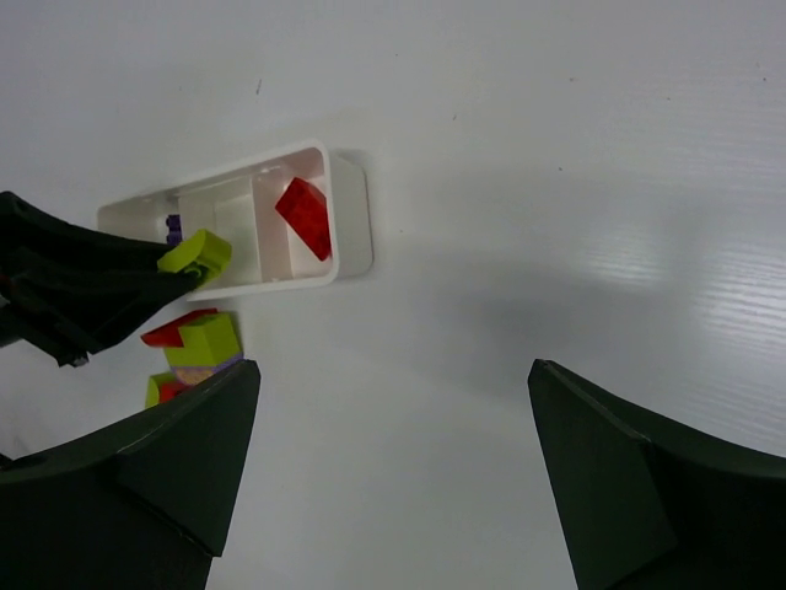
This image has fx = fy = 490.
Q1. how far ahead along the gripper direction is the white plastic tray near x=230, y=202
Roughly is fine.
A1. Around 28 cm

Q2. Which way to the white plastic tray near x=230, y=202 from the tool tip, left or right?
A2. Left

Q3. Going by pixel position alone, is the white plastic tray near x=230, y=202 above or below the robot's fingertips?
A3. Above

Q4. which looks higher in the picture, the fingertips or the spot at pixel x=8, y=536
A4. The fingertips

